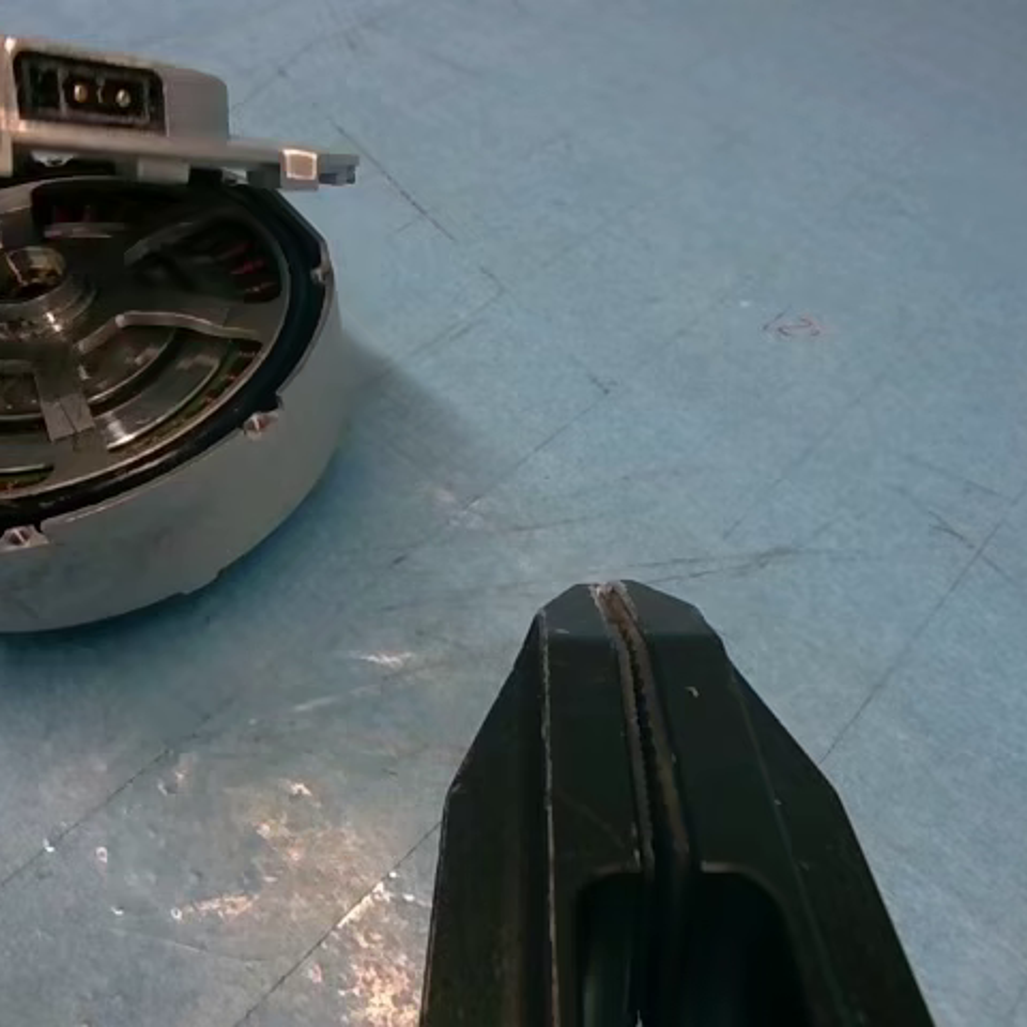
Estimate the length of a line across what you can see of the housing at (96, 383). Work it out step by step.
True size ≈ 8.2 cm
Edges: (96, 52), (96, 621)
Apparent size = 621 - 52 = 569 px
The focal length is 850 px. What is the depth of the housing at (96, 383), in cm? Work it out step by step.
Distance = focal length × true size / apparent size = 850 × 8.2 / 569 = 12.2 cm
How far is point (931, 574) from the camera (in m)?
0.152
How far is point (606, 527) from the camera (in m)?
0.156
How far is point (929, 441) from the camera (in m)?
0.171
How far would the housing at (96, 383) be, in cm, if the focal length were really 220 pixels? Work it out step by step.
Distance = focal length × true size / apparent size = 220 × 8.2 / 569 = 3.2 cm
